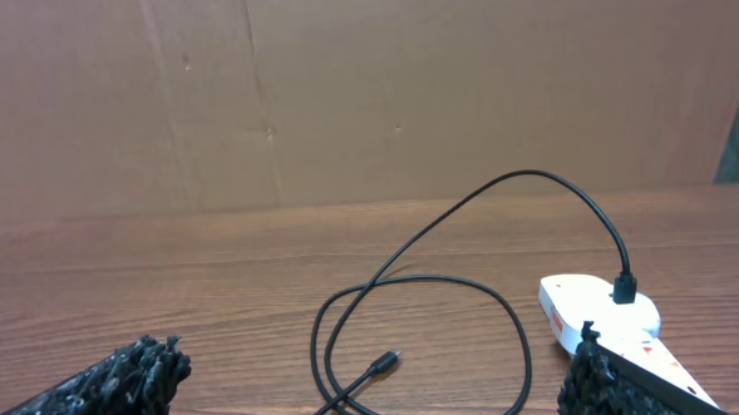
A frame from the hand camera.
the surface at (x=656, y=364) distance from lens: 0.249 m
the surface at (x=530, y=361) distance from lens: 0.319 m
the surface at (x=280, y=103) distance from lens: 0.587 m
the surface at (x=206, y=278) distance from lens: 0.477 m
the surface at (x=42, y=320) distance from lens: 0.430 m
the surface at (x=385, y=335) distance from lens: 0.363 m
